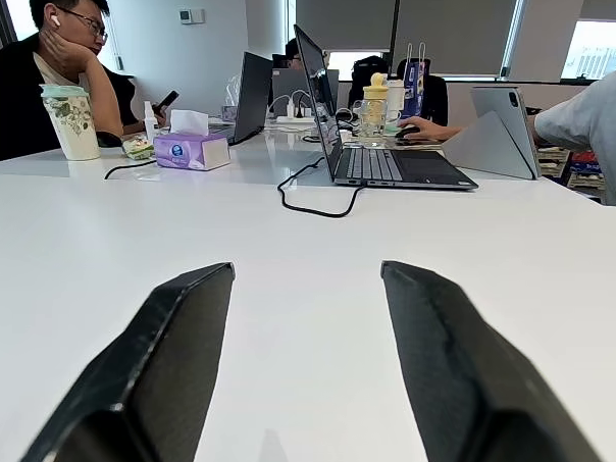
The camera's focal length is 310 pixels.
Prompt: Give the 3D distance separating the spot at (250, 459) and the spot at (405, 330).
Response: 11.7 centimeters.

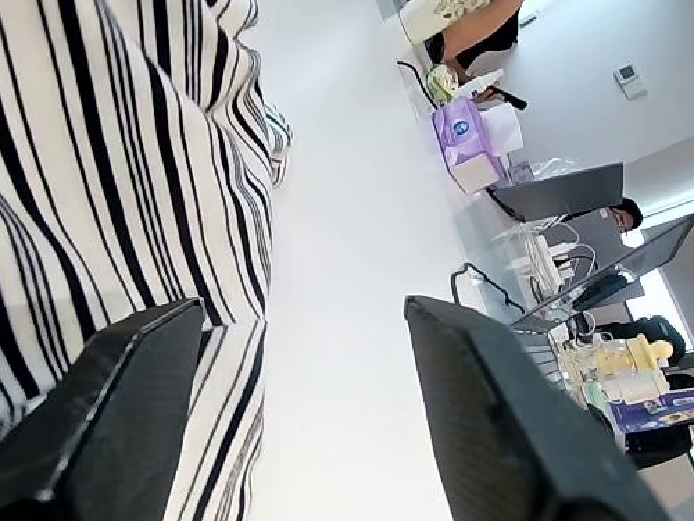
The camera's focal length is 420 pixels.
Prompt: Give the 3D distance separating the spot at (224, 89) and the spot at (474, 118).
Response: 56.9 centimeters.

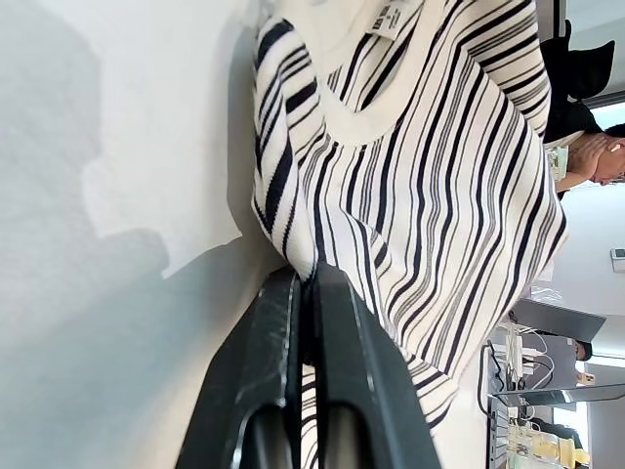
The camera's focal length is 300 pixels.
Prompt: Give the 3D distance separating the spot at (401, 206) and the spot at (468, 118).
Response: 7.6 centimeters.

